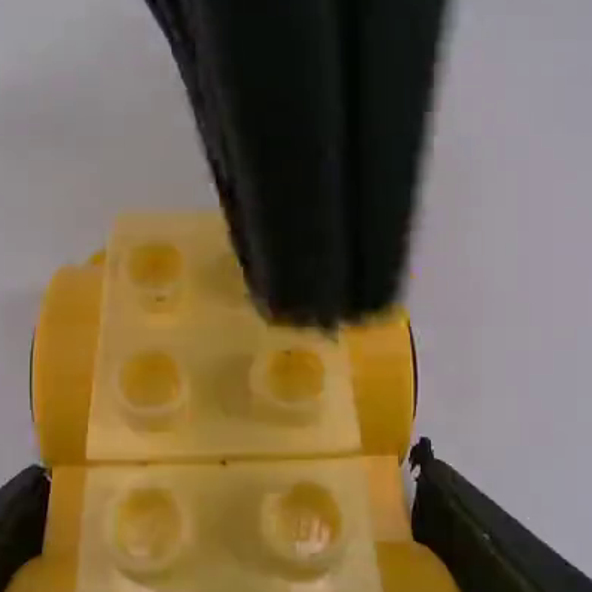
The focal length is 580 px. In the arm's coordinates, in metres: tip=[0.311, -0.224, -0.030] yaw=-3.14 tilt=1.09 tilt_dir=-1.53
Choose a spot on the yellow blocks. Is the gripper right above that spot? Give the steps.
Yellow blocks: pixel (216, 421)
Where the gripper would land: (235, 495)
Gap right in the picture ≈ 0.000 m
Gap up in the picture ≈ -0.003 m
Picture right, in the arm's axes = (cos(yaw), sin(yaw)) = (cos(-3.14), sin(-3.14)) = (-1.000, -0.002)
Picture up, in the arm's axes = (-sin(yaw), cos(yaw)) = (0.002, -1.000)
Move = gap right × picture right + gap up × picture up = 0.000 × (-1.000, -0.002) + (-0.003) × (0.002, -1.000) = (0.000, 0.003) m
New position = tip + move = (0.311, -0.224) + (0.000, 0.003) = (0.311, -0.221) m
Distance to move = √(0.000² + 0.003²) = 0.003 m
Lined up (within 0.02 m)? 0.003 < 0.02, so yes
